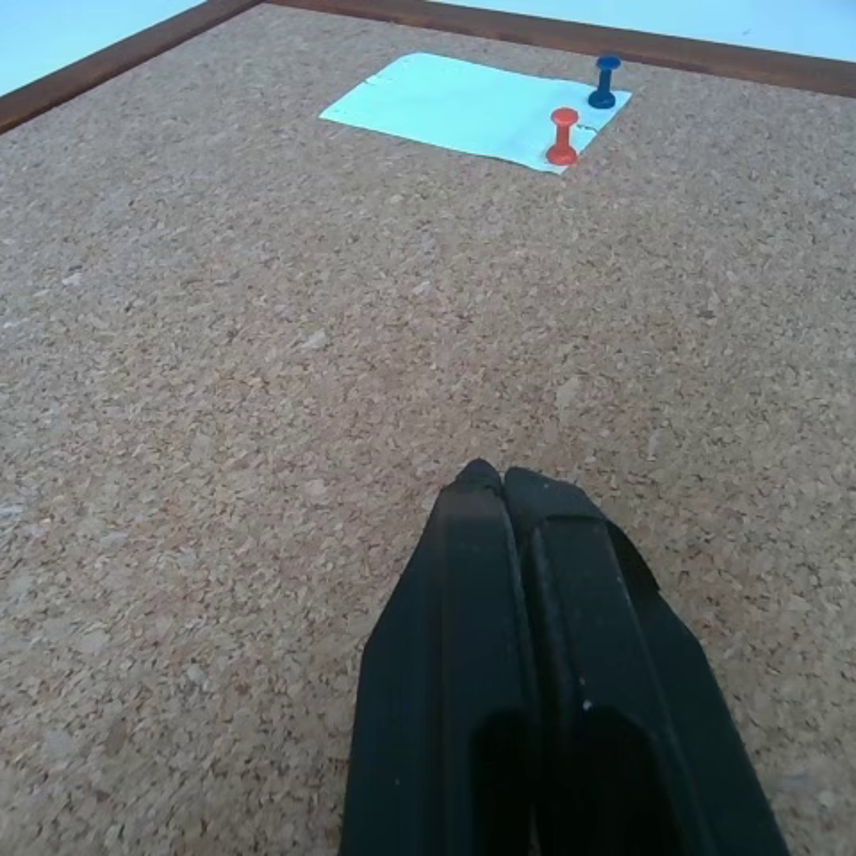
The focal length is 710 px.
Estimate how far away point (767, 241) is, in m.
0.151
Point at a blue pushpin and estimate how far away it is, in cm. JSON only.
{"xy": [603, 81], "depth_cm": 19.4}
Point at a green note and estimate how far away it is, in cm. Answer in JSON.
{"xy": [469, 107], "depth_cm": 19.9}
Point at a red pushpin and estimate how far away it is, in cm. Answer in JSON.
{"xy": [562, 136], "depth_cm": 17.5}
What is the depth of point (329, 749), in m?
0.086
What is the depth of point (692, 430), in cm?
11.7
